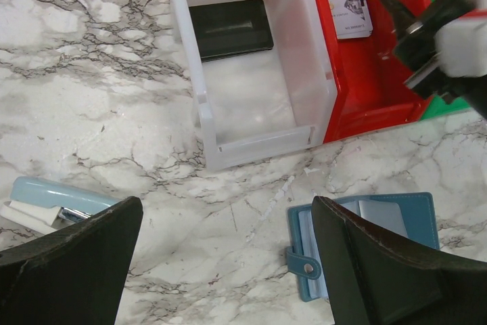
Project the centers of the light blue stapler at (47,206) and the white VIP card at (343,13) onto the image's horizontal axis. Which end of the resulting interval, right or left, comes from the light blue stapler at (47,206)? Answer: left
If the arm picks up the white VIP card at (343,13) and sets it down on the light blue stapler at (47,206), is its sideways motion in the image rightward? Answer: no
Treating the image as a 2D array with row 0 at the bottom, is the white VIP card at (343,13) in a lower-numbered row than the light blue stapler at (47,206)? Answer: no
